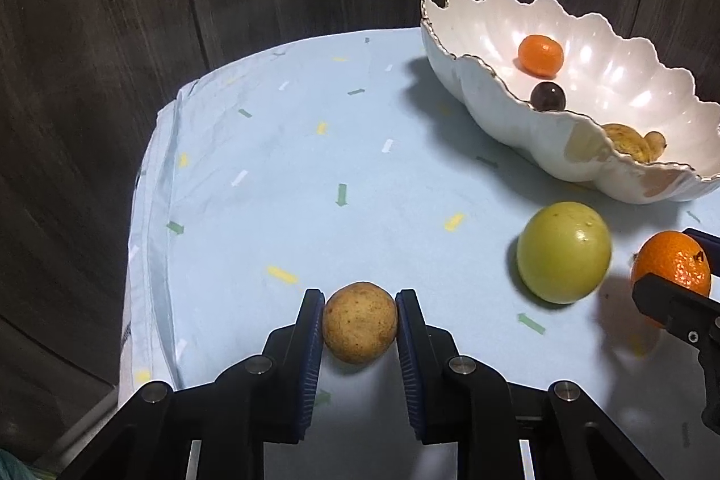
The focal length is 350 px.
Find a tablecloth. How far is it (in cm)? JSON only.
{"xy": [307, 165], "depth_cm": 20.8}
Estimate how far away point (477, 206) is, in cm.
18.9
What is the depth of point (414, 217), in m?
0.183
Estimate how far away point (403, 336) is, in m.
0.093
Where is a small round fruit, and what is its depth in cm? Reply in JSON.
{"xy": [358, 321], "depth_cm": 10.1}
